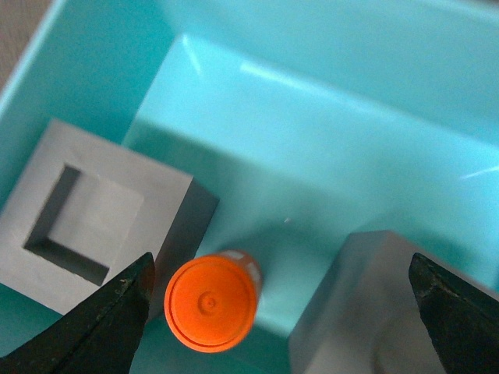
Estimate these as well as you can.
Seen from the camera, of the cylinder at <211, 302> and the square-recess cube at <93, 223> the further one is the square-recess cube.
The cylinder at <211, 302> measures 46 mm across.
